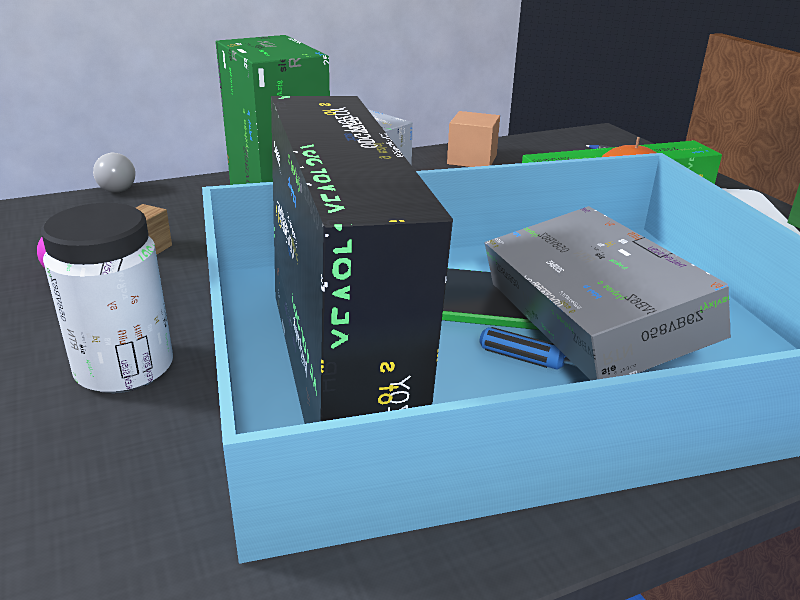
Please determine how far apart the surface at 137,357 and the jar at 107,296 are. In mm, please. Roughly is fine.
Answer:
47
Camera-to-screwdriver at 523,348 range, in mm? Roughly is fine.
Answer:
486
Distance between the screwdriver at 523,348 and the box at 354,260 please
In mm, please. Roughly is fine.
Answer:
201
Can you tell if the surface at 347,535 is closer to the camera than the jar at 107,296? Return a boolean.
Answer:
true
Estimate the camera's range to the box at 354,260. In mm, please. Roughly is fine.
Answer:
321
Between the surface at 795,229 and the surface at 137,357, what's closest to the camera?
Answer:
surface at 137,357
